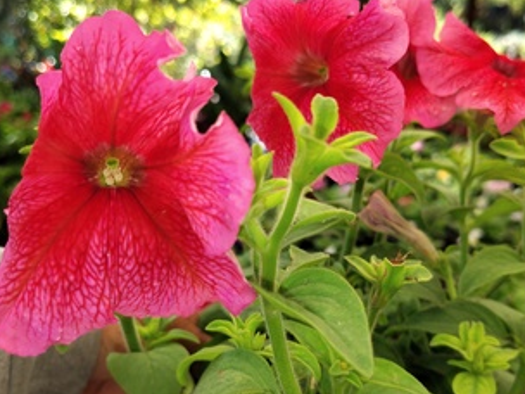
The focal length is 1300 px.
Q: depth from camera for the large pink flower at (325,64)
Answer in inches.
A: 23.2 in
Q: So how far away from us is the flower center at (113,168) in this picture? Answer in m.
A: 0.503 m
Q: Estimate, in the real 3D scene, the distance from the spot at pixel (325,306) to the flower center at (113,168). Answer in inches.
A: 3.9 in
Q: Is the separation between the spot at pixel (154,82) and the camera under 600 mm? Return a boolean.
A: True
